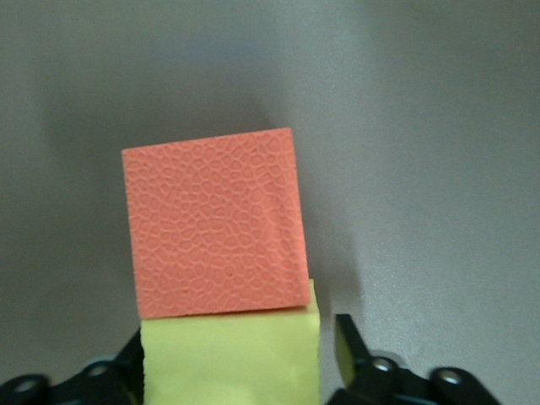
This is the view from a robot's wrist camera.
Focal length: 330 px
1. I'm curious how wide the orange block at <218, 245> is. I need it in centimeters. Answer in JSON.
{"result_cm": 5.8}
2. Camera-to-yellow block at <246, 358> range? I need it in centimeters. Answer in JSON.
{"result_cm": 10.7}
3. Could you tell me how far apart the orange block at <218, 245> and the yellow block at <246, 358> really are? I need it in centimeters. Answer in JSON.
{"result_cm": 3.8}
